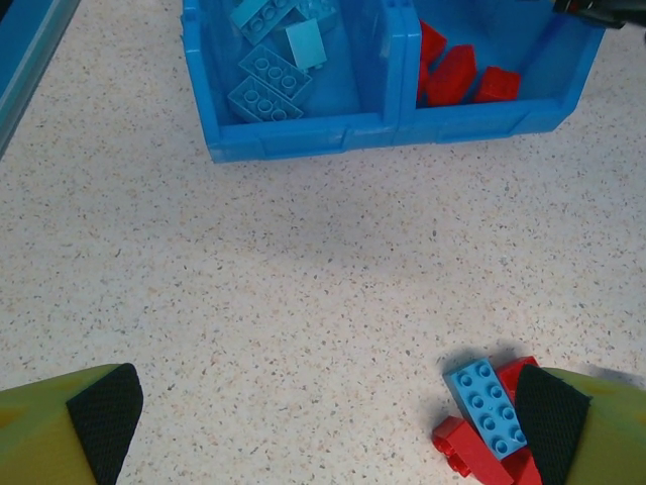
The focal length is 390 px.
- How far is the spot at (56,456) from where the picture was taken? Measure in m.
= 0.066
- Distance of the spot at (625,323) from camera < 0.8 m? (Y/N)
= Y
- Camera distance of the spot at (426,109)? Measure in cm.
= 31.6
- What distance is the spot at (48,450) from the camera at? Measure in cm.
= 6.4
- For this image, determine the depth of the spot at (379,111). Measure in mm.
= 314
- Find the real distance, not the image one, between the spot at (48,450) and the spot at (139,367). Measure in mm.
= 260
